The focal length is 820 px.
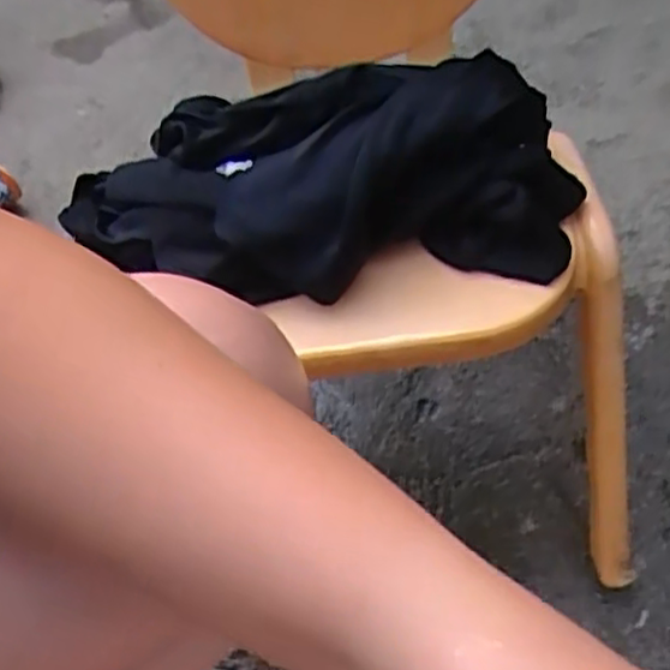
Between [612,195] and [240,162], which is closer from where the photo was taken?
[240,162]

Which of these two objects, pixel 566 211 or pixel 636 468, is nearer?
pixel 566 211

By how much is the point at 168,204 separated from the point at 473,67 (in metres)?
0.22

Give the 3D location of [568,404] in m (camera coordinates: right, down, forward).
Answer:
(0.227, 0.067, 0.804)

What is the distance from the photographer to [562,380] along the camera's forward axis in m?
0.81

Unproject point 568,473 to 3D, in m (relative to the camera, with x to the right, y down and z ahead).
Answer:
(0.220, 0.130, 0.780)

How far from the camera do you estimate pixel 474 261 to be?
0.53 meters

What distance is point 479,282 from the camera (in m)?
0.53

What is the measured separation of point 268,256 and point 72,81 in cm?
81.8

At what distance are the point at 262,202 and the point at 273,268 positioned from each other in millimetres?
42

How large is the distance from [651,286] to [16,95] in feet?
2.85

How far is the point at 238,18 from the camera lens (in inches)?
23.87

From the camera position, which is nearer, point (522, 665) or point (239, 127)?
point (522, 665)

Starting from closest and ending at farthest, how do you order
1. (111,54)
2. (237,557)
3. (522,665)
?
(522,665) < (237,557) < (111,54)

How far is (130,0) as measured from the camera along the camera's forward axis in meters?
1.29

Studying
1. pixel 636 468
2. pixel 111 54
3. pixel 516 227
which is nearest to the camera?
pixel 516 227

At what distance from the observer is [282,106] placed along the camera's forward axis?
21.83 inches

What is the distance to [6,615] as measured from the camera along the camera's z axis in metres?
0.31

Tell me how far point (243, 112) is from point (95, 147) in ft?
2.17

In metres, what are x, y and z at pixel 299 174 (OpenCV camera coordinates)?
(-0.022, -0.099, 0.502)

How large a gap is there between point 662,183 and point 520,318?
0.50 m

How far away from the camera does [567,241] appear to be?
0.53m

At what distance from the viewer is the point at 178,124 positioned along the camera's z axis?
0.56m
